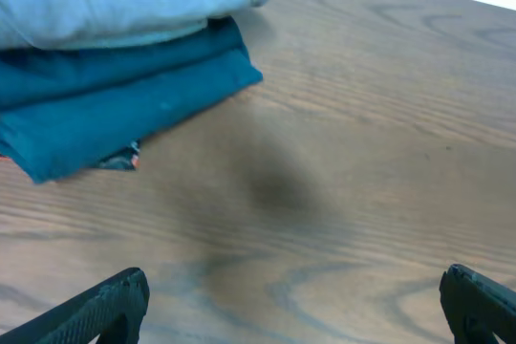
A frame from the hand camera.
How far are you from the cloth at (77,101)? Measure from the fingertips. Roughly is fine. Roughly 262mm.
